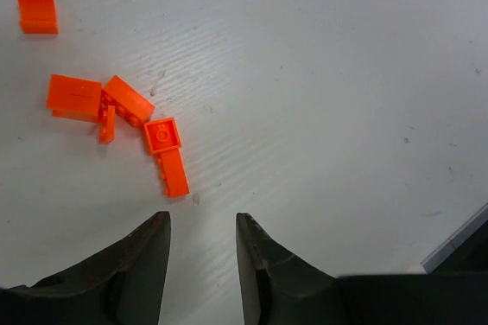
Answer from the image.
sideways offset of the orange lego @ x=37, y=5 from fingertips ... Left: 8 cm.
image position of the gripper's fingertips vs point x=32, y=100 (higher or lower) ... Lower.
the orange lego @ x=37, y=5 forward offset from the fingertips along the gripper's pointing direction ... 9 cm.
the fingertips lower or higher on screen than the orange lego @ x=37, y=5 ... Lower.
